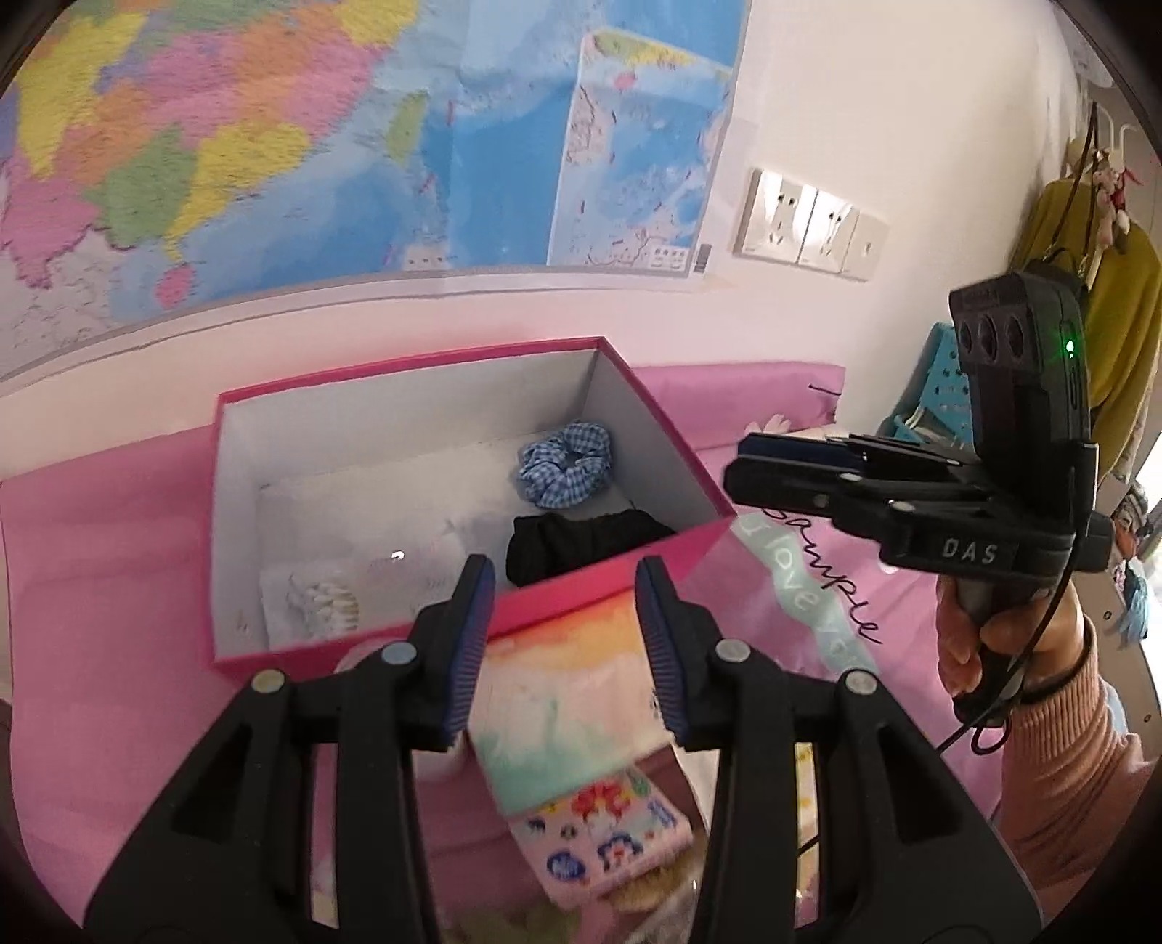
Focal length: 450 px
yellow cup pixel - not in the image
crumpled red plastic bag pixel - not in this picture
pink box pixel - 465,509
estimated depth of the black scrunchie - 0.225 metres
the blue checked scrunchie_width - 0.080 metres
